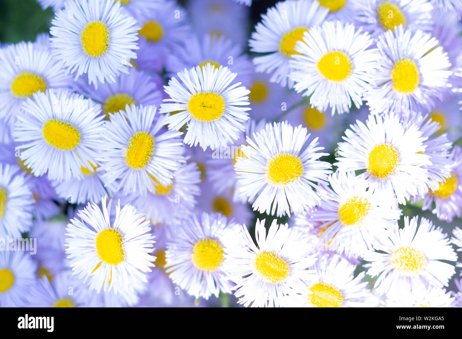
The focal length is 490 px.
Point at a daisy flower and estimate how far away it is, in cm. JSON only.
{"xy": [109, 246], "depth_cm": 17.2}
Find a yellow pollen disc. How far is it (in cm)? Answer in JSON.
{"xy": [284, 168], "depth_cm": 17.2}
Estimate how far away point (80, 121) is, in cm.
17.3
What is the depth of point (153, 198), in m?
0.185
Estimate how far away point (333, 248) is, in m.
0.176
